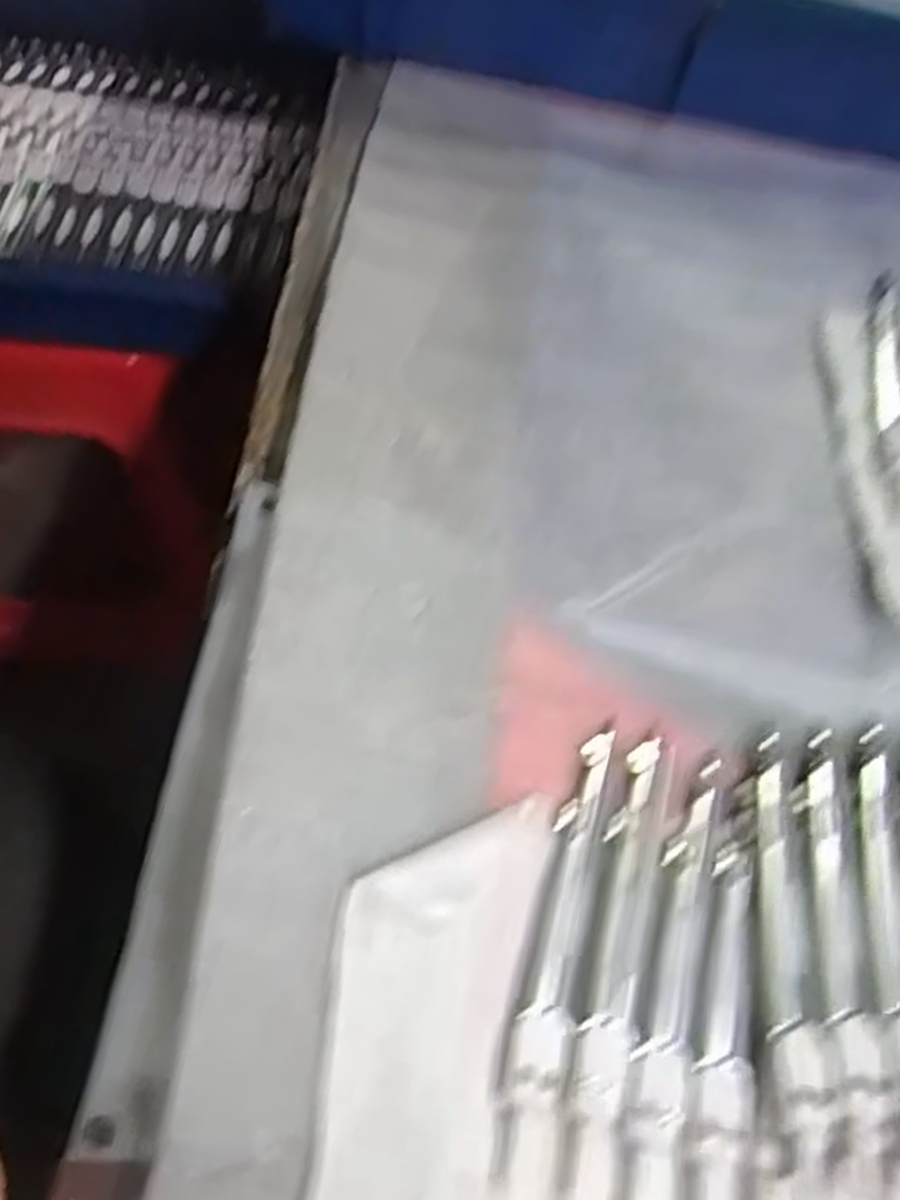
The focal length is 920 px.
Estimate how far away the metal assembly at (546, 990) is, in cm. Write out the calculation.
Edge pixels: (581, 745), (520, 1199)
Real size: about 13.0 cm
Apparent size = sqrt((581 - 520)^2 + (1199 - 745)^2) = 458 px
Depth = focal length * real size / apparent size = 920 * 13.0 / 458 = 26.1 cm
